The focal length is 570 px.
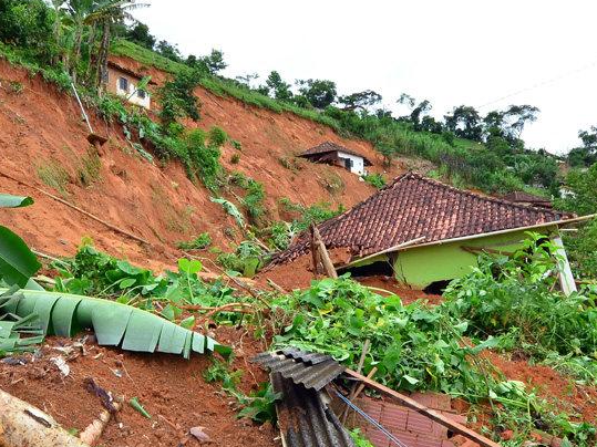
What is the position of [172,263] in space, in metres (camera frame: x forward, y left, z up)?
(11.71, 2.62, -0.82)

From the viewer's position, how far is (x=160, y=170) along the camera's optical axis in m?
16.7

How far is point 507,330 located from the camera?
6846 millimetres

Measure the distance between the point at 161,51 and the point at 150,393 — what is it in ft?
116

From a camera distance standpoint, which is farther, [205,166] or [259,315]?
[205,166]

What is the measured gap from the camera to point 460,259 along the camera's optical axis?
1299 cm

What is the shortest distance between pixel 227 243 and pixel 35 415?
597 inches

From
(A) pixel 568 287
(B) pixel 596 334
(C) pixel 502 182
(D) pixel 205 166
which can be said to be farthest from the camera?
(C) pixel 502 182

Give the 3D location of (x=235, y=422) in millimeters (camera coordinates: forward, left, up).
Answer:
(4083, 452, -1390)

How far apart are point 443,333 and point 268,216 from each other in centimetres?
1671

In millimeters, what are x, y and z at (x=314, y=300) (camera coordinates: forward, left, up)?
(5786, -144, -761)

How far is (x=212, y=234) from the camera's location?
16.8 meters

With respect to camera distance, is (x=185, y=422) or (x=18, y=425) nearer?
(x=18, y=425)

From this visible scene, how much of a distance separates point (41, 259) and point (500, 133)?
57.7m

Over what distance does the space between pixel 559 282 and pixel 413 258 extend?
301 centimetres

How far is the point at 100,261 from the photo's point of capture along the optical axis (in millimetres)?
5685

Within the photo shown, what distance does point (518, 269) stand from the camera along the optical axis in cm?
784

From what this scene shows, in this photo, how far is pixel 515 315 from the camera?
6.91 metres

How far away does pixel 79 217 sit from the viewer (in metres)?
11.5

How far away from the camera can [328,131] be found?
130 feet

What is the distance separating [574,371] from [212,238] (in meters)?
11.9

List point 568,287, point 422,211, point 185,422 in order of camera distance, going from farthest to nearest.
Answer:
point 422,211, point 568,287, point 185,422

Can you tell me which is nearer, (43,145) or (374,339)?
(374,339)
